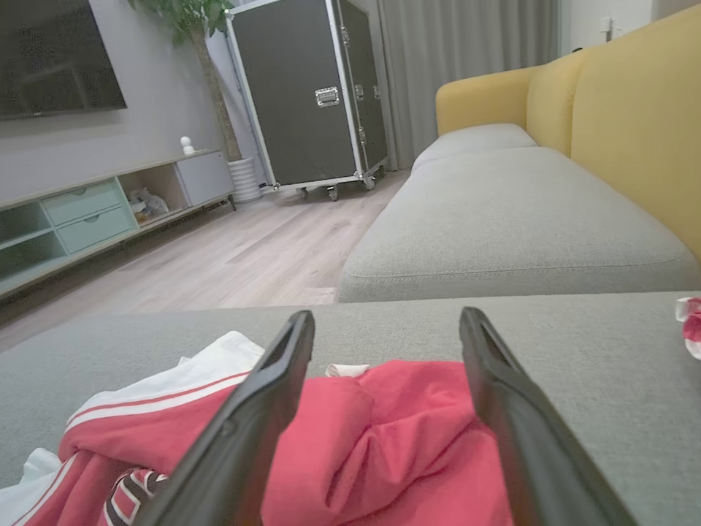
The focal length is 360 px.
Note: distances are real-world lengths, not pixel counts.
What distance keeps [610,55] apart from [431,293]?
90.5cm

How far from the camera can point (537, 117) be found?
6.091 feet

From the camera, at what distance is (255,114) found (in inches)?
104.08

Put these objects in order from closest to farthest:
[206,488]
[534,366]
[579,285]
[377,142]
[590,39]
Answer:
[206,488] < [534,366] < [579,285] < [590,39] < [377,142]

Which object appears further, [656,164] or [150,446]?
[656,164]

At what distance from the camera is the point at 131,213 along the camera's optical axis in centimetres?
221.5

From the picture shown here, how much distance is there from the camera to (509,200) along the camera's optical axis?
27.20 inches

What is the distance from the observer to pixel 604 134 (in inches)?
36.54

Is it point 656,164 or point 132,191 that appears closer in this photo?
point 656,164

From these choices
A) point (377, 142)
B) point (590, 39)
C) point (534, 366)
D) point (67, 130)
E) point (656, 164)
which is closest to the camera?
point (534, 366)

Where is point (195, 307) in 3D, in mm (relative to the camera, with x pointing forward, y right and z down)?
(1438, -596, 174)

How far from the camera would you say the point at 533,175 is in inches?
34.40

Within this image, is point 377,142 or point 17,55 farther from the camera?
point 377,142

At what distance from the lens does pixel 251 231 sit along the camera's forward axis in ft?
7.766

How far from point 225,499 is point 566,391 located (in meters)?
0.240

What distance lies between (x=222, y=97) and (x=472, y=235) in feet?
10.333

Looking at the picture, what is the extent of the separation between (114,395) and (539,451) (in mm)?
286

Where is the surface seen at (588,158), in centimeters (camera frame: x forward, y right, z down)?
(106.5, 73.2, -32.4)

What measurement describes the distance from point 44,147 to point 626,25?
299.3 cm

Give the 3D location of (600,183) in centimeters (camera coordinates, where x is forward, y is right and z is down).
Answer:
(76.1, 55.3, -17.9)

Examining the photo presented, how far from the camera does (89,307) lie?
168.0 centimetres

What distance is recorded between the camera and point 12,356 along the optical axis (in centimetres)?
48.0

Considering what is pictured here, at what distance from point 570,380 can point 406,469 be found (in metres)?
0.143
